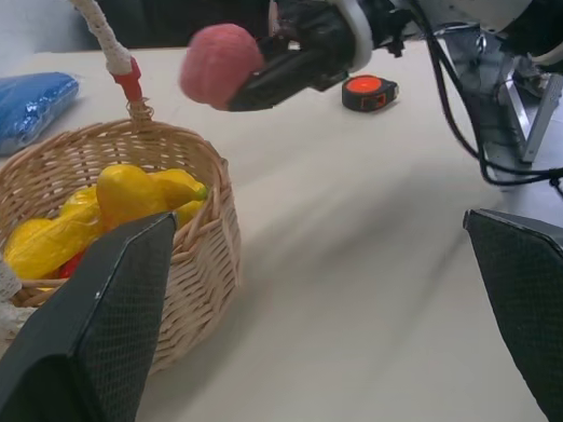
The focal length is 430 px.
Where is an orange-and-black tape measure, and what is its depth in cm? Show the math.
Location: (367, 93)
Opposite edges: (342, 93), (398, 93)
Apparent size = 398 - 342 = 56 px
True size ≈ 7.4 cm
Depth = focal length · true size / apparent size = 430 · 7.4 / 56 = 56.8 cm
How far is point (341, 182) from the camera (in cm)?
43.4
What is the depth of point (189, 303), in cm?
25.9
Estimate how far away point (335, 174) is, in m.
0.45
